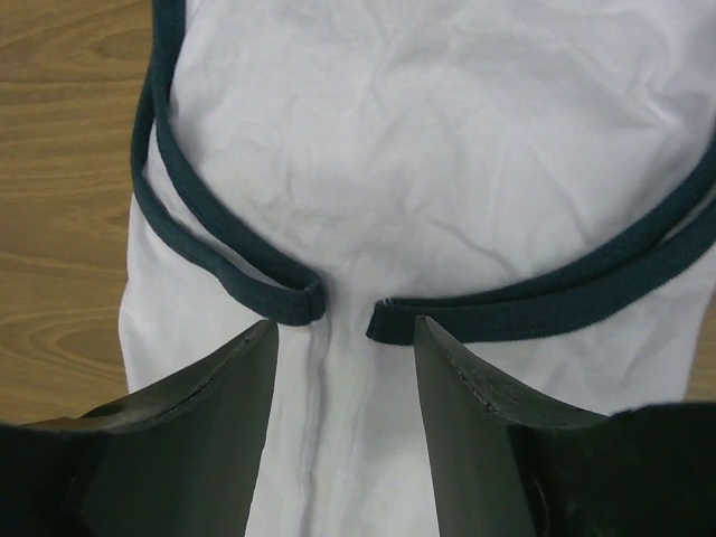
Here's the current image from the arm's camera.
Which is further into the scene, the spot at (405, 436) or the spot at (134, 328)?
The spot at (134, 328)
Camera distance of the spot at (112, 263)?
About 25.1 centimetres
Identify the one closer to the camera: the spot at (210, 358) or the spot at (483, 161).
The spot at (210, 358)
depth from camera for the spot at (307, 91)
About 20.5 centimetres
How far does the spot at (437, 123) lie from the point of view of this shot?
About 18.9 centimetres
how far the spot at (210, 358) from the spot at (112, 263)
About 18.1 centimetres
